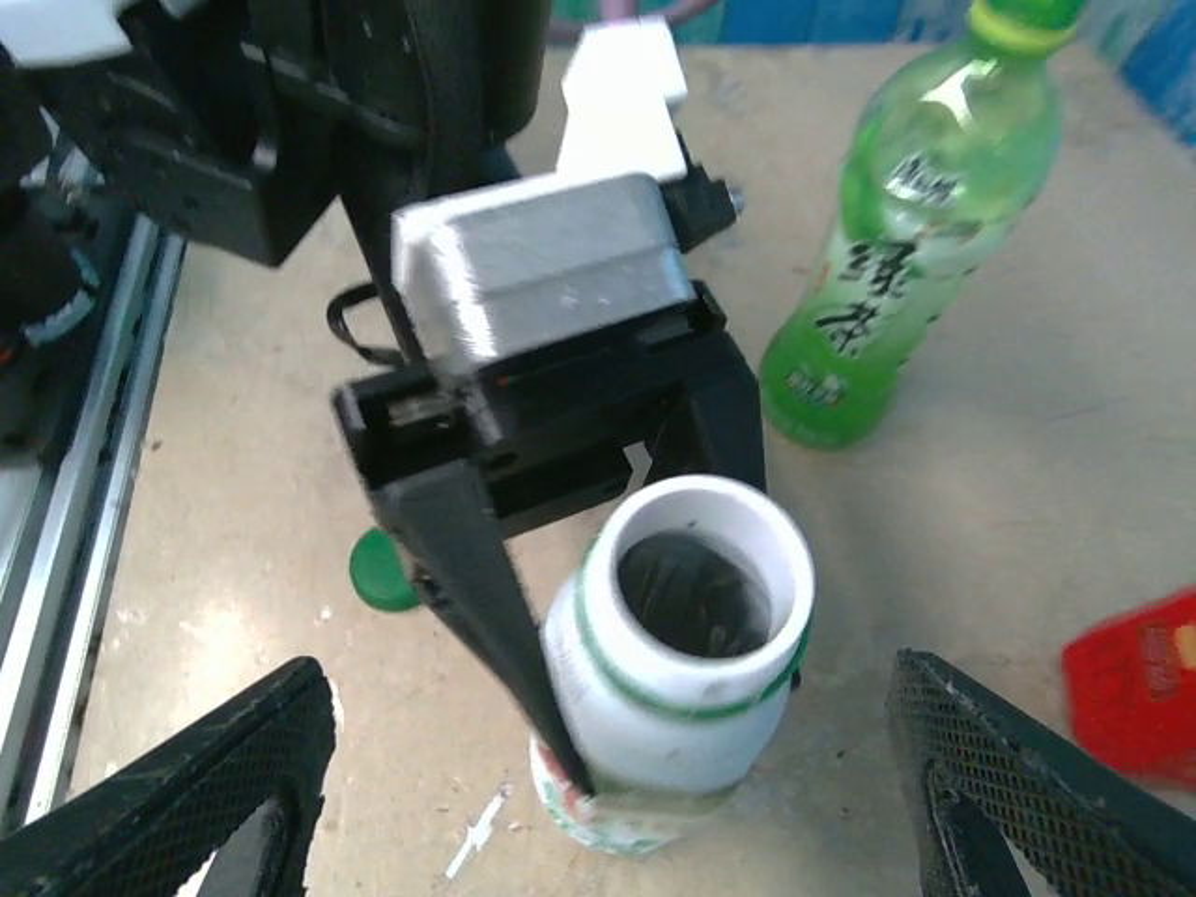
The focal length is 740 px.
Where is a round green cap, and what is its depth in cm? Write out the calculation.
Position in the image: (384, 587)
Edges: (362, 537), (394, 611)
Size in pixels = sqrt((394 - 362)^2 + (611 - 537)^2) = 81 px
True size: about 3.6 cm
Depth = focal length * true size / size in pixels = 740 * 3.6 / 81 = 32.9 cm
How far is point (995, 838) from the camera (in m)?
0.08
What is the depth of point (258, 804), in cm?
7.8
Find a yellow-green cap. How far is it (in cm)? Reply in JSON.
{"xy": [1032, 32], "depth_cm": 21.3}
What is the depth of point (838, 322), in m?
0.31
